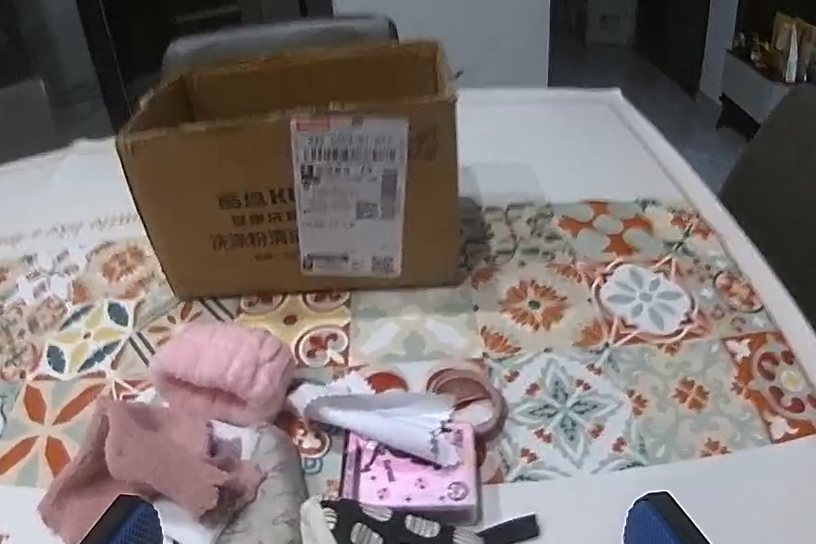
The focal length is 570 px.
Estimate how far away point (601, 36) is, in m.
3.074
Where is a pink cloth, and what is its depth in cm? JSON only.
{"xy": [227, 372], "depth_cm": 31.7}
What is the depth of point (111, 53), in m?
1.452
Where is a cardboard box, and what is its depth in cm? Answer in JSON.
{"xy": [206, 156], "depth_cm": 34.8}
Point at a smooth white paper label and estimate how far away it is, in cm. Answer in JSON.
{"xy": [349, 164], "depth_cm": 35.4}
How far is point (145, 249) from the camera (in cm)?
50.6
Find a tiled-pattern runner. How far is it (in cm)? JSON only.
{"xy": [625, 343], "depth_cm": 37.3}
